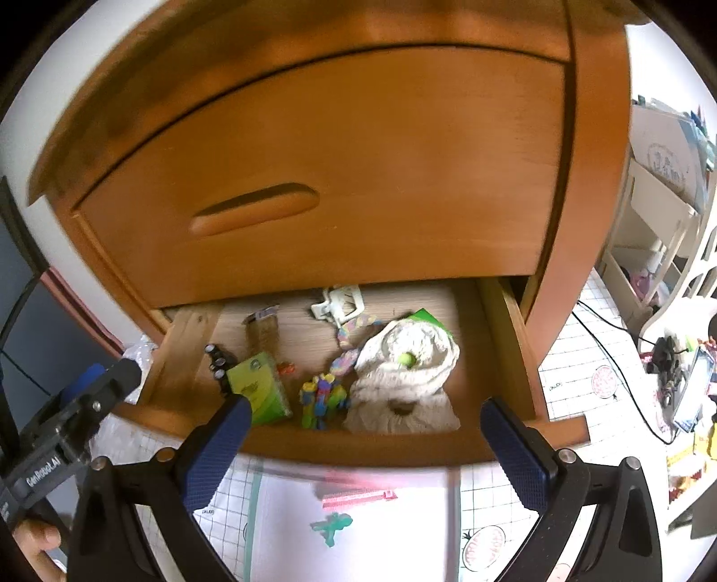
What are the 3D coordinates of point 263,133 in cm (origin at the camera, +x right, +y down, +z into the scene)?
(-5.2, -9.5, 11.4)

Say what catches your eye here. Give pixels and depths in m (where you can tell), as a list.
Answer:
- bunched white cloth [403, 381]: 0.195 m
- pink clip [359, 495]: 0.305 m
- white shelf [663, 224]
- white clip [339, 302]: 0.289 m

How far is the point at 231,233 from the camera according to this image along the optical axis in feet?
0.547

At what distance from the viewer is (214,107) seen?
3.85 inches

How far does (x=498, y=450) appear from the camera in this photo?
0.084 m

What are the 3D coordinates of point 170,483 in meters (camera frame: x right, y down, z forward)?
(-0.051, 0.045, 0.049)

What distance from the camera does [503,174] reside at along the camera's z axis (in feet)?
0.396

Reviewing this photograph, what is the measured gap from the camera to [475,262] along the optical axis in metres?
0.171

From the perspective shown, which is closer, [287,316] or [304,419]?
[304,419]

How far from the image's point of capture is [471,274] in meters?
0.180

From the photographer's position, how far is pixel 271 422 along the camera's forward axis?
22.5 centimetres

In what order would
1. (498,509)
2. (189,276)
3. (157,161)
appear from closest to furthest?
(157,161)
(189,276)
(498,509)

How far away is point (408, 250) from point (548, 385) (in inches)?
14.96

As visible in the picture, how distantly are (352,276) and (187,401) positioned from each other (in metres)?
0.253

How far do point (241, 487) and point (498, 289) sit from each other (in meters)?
0.460

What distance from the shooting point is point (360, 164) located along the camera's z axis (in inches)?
5.03

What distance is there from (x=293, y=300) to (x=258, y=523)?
0.347 meters

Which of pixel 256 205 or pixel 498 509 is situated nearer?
pixel 256 205
